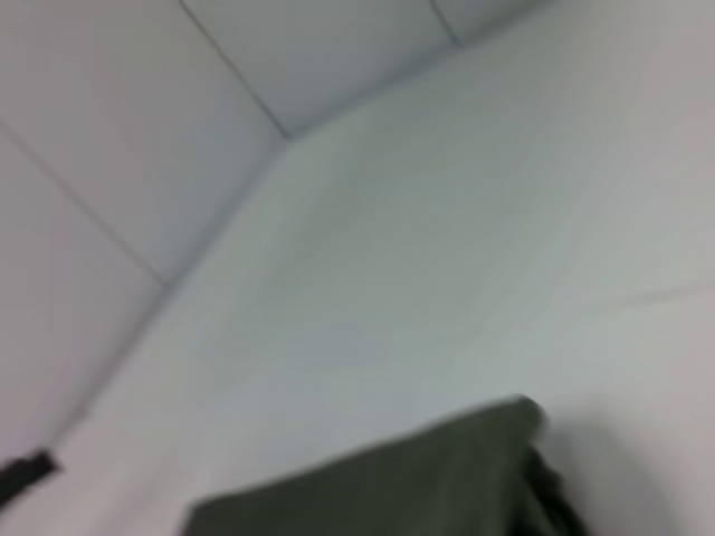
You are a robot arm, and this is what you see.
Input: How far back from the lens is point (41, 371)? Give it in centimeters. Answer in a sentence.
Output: It's about 85.6 centimetres away.
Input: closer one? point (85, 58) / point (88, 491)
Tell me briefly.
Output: point (88, 491)
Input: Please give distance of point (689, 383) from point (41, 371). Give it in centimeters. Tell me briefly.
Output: Estimated: 77.6 centimetres.
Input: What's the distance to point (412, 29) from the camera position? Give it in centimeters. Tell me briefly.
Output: Roughly 96.5 centimetres.
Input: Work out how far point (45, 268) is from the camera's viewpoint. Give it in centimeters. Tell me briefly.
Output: Around 88.1 centimetres.
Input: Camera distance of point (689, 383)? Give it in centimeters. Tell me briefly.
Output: 31.7 centimetres, roughly.
